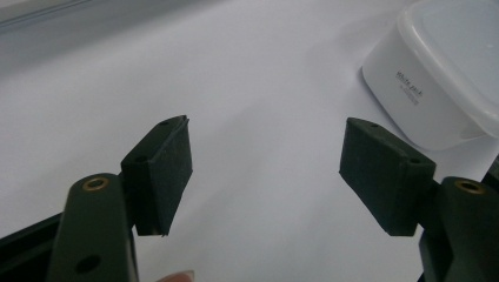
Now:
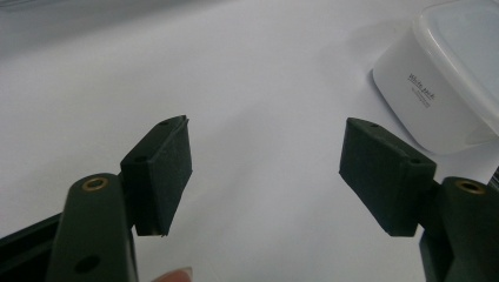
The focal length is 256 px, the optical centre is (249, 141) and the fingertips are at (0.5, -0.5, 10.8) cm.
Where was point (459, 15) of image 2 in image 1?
[446, 10]
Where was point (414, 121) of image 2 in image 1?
[405, 118]
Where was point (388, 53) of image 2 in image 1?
[376, 51]
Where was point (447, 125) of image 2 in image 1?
[436, 122]
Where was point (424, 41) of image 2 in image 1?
[409, 39]
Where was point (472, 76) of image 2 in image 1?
[458, 73]
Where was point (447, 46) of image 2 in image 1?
[432, 43]
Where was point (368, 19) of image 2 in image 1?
[355, 16]
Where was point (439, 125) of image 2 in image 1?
[429, 122]
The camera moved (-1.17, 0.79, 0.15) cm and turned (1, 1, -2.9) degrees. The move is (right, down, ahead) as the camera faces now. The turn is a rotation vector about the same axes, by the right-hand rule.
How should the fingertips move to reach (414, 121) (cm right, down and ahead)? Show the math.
Same point in image 1: (405, 118)
Lens distortion: small, but the point shifts too little to triangulate reliably
Depth by eye: about 21.1 cm
Right of the camera = (x - centre x) * depth / focal length = (414 - 249) * 21.1 / 256 = 13.6 cm
Down from the camera = (y - centre y) * depth / focal length = (121 - 141) * 21.1 / 256 = -1.6 cm
From the fingertips = (right, down, depth) - fingertips = (13.6, -1.6, 21.1) - (0.5, -0.5, 10.8) = (13.1, -1.1, 10.3) cm
Between the fingers? no
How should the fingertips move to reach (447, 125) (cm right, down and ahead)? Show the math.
Same point in image 1: (436, 122)
Lens distortion: small
With the camera's turn undone = (436, 122) rotated by (-1, -1, 2.9) degrees = (430, 136)
Parallax in x = 430 - 447 = -17 px
Pixels from centre = 430 - 249 = 181 px
Depth = (focal length * move right - pixels from centre * move ahead) / parallax = (256 * (-1.17) - 181 * 0.15) / (-17) = (-299.52 - 27.15) / (-17) = -326.67 / (-17) = 19.2 cm
Right of the camera: about 15.0 cm
Down from the camera: about -1.2 cm
From the fingertips = (right, down, depth) - fingertips = (15.0, -1.2, 19.2) - (0.5, -0.5, 10.8) = (14.5, -0.7, 8.4) cm
Between the fingers? no
